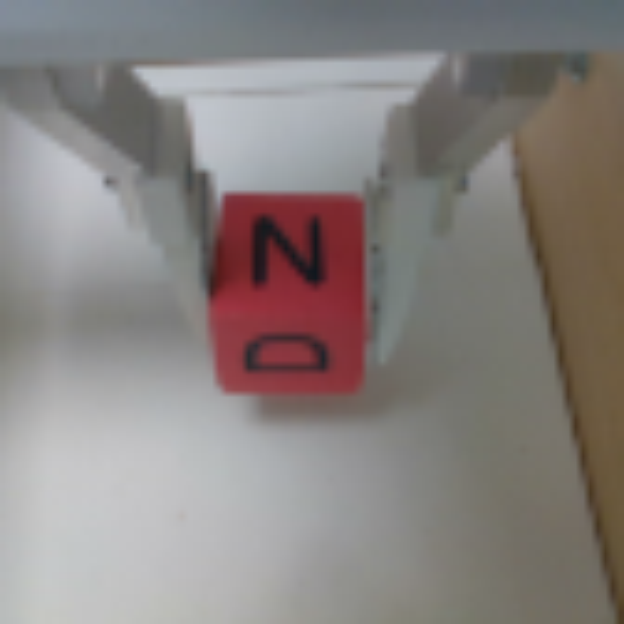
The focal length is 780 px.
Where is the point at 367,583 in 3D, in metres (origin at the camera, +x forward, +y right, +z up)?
(0.201, 0.012, -0.069)

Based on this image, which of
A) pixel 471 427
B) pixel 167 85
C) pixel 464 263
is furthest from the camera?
pixel 167 85

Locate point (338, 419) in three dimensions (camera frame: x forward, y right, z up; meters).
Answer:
(0.219, 0.005, -0.030)

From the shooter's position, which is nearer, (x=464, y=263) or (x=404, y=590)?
(x=404, y=590)

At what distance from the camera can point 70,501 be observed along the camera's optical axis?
0.208 meters

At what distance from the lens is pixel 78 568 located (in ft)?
0.659

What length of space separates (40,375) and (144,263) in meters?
0.045

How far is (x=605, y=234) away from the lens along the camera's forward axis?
7.47 inches

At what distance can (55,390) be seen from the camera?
8.71 inches

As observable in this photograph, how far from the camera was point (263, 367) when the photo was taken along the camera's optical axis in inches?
8.57

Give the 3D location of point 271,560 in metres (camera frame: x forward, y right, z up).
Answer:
(0.202, -0.012, -0.064)

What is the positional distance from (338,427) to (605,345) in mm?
74

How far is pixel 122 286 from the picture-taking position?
23.6 cm

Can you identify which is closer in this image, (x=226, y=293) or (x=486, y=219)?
(x=226, y=293)

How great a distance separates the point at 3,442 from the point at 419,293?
0.125m

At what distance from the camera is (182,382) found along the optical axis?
222 millimetres

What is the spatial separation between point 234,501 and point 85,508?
3.9 cm

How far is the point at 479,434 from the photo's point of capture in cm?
21.8

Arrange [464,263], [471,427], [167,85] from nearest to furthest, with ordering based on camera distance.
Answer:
1. [471,427]
2. [464,263]
3. [167,85]

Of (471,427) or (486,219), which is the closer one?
(471,427)

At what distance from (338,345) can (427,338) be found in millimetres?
35

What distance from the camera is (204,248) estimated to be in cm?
19.1
